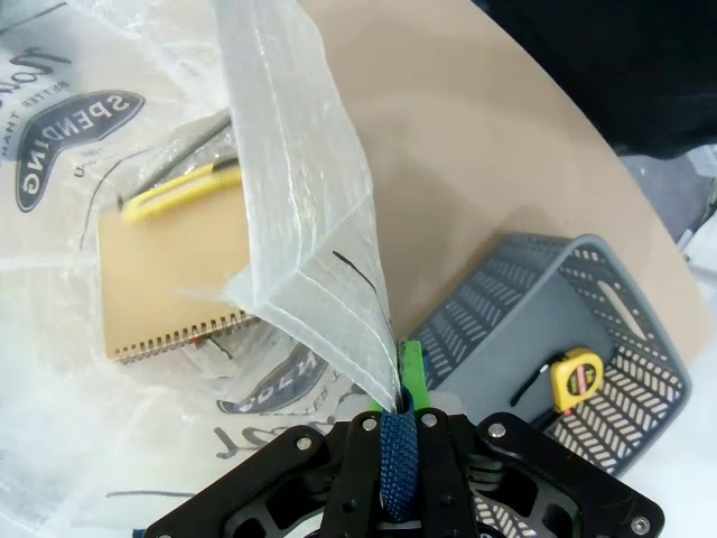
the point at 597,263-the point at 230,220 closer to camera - The point at 230,220.
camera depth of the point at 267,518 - 3.3 in.
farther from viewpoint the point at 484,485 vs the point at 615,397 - The point at 615,397.
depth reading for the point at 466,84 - 13.6 in.
